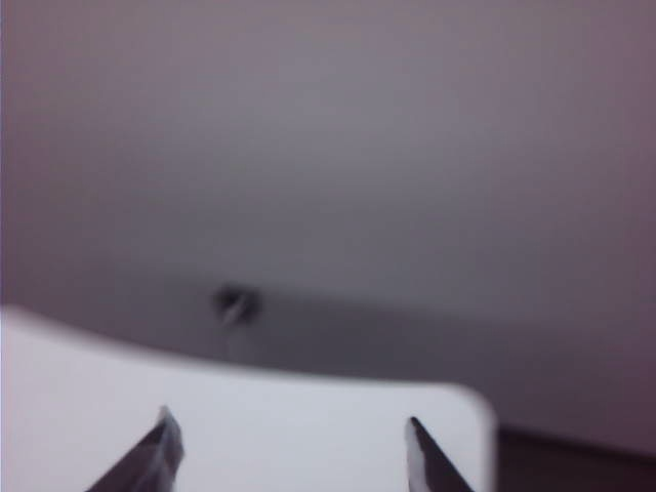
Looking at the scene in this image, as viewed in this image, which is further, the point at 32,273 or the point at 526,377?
the point at 32,273

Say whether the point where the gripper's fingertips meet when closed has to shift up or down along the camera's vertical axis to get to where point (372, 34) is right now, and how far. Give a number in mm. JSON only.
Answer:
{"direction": "up", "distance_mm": 304}

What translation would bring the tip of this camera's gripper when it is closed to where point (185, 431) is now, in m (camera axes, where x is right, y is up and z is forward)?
(-0.161, -0.176, 0.439)

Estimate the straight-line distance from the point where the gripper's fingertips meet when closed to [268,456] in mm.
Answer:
458

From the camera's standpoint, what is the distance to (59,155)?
2.992 ft

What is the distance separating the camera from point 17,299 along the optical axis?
1377 mm

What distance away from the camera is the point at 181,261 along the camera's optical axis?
103.9cm

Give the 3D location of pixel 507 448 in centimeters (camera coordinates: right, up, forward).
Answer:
(46.2, -54.1, 124.4)

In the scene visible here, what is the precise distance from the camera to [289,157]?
76.4 centimetres

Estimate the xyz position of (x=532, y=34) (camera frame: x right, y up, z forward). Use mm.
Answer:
(233, 246, 549)

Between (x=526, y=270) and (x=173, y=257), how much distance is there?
0.725 meters

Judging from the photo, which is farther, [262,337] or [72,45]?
[262,337]

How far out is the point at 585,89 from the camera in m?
0.577

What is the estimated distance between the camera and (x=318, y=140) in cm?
72.7

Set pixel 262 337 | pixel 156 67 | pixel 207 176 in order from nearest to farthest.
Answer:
pixel 156 67
pixel 207 176
pixel 262 337

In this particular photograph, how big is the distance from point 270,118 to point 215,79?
0.097m

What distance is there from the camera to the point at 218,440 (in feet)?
1.716

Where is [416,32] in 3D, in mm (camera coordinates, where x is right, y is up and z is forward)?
(103, 263, 581)

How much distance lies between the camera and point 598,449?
1130 millimetres

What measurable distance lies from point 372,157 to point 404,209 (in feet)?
0.359

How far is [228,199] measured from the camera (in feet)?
2.848

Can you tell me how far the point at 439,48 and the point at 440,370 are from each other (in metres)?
0.709

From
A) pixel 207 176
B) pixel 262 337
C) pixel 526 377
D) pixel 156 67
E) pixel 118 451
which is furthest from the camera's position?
pixel 262 337

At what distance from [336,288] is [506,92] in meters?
0.504

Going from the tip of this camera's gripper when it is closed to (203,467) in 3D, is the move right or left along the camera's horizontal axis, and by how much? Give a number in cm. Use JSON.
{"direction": "left", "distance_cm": 13.1}

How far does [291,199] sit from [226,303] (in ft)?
1.307
